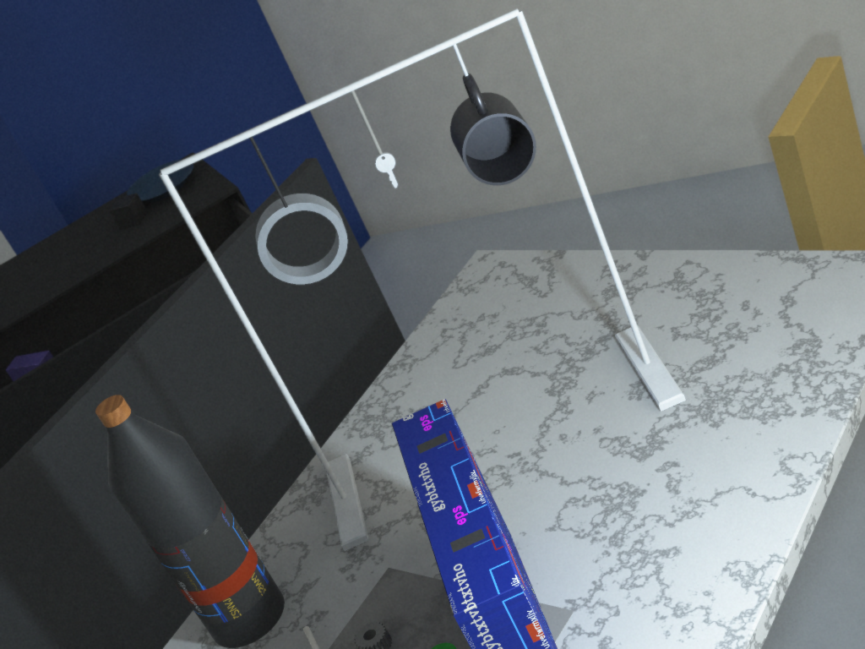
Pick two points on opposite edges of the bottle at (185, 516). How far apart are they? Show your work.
True size ≈ 8.5 cm
Endpoints: (147, 542), (219, 494)
Apparent size = √((219 - 147)² + (542 - 494)²) = 87 px
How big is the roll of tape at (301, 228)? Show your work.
True size ≈ 9.7 cm
Endpoints: (301, 193), (301, 283)
Apparent size = 283 - 193 = 90 px
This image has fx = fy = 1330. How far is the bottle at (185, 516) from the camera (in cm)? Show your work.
Distance from the camera = focal length × true size / apparent size = 1330 × 8.5 / 87 = 129.9 cm
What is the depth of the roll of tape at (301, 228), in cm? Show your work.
Distance from the camera = focal length × true size / apparent size = 1330 × 9.7 / 90 = 143.3 cm
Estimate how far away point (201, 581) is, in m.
1.37
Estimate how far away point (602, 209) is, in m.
3.64
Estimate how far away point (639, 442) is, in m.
1.45
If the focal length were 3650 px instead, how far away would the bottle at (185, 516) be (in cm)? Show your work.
Distance from the camera = focal length × true size / apparent size = 3650 × 8.5 / 87 = 356.6 cm
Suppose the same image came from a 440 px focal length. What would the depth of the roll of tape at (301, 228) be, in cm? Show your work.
Distance from the camera = focal length × true size / apparent size = 440 × 9.7 / 90 = 47.4 cm
